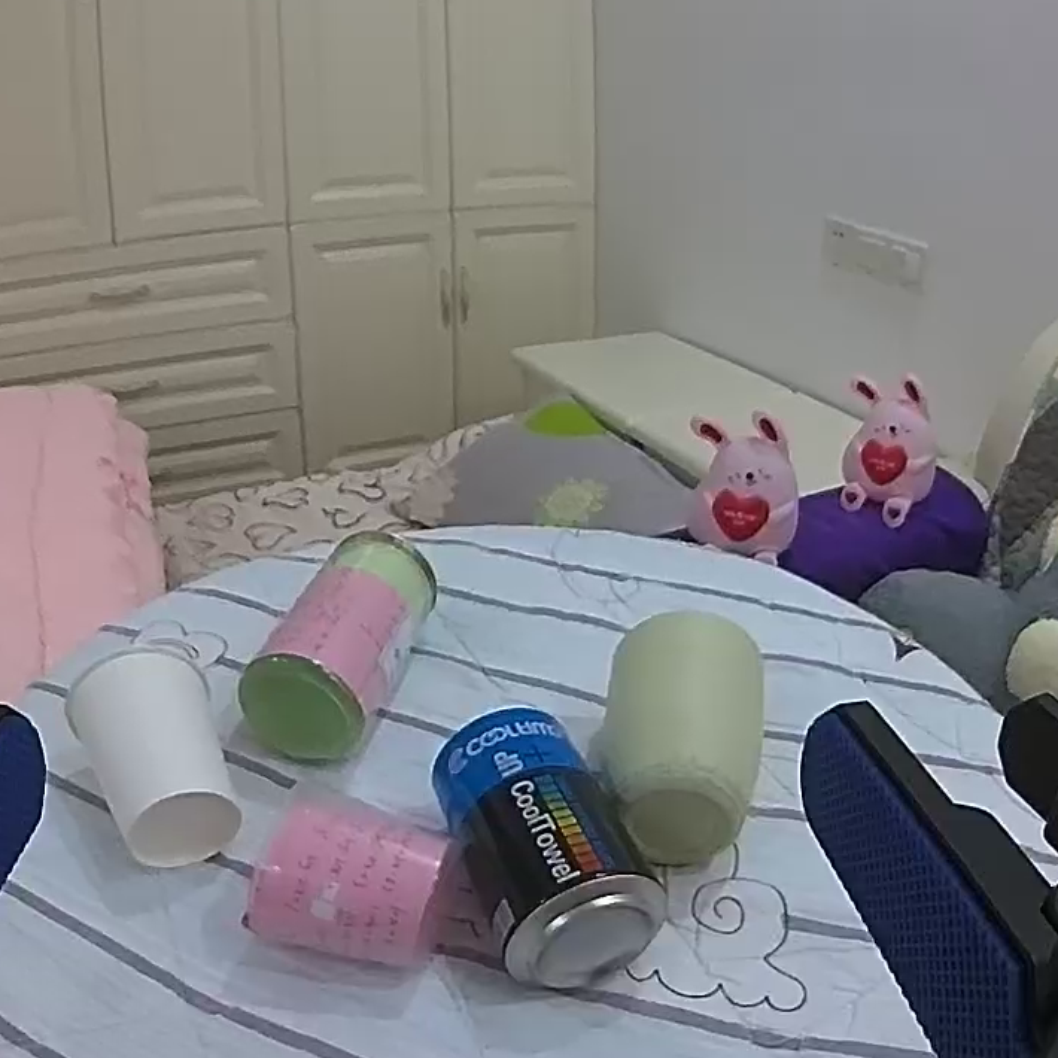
the green lid @ (291, 699)_width = 0.064 m
range to the white paper cup @ (142, 705) = 0.386 m
estimated 3D distance, the green lid @ (291, 699) to the white paper cup @ (142, 705) = 0.075 m
the green lid @ (291, 699) camera depth = 0.427 m
